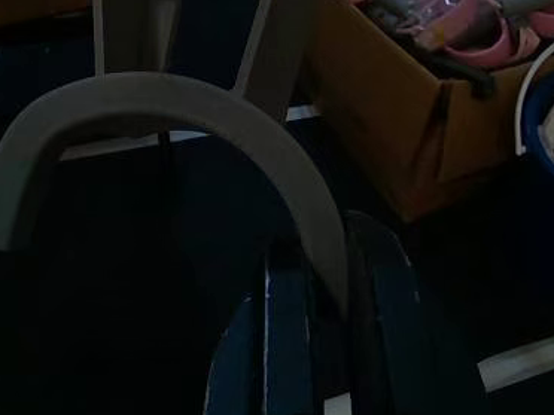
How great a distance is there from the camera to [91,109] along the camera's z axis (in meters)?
0.09

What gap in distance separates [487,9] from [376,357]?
3.077 ft

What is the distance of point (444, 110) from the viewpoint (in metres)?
0.86

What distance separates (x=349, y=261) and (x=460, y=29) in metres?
0.89

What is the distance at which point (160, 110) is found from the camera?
0.09 metres

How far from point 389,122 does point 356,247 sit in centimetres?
89.7

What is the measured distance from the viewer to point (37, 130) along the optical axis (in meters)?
0.09

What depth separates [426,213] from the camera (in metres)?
1.08

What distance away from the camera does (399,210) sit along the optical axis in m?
1.07

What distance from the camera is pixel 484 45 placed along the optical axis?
3.023 feet

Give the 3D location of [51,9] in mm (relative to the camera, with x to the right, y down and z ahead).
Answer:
(-308, -270, 807)

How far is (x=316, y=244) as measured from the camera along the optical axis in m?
0.09

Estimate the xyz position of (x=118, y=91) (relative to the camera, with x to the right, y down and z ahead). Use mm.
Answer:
(-23, -17, 87)

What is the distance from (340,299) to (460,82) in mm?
799

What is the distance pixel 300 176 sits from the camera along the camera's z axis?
0.09 meters

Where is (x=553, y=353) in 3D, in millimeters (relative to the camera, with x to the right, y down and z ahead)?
(409, 215, 920)

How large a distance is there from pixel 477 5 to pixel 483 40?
56 mm

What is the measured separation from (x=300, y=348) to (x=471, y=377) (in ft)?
0.07
